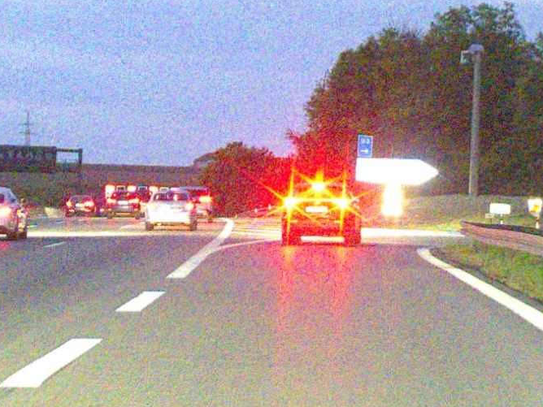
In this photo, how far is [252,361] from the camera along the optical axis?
75.5 feet

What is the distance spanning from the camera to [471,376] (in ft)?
71.0

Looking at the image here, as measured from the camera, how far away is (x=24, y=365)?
74.7 ft

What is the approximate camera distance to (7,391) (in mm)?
19718

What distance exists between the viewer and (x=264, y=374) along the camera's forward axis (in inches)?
854

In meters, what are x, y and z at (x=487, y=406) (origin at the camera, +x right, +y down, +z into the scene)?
(1.44, 1.34, 18.49)

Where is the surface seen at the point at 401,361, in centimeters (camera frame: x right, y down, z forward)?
(109, 131, 2319)

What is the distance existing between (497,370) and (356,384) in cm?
188

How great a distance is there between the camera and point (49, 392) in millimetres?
19859

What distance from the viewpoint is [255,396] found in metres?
19.3

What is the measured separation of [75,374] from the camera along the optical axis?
21.7m

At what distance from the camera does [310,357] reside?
23.9 m

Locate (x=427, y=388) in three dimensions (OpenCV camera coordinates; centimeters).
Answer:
(113, 134, 2016)
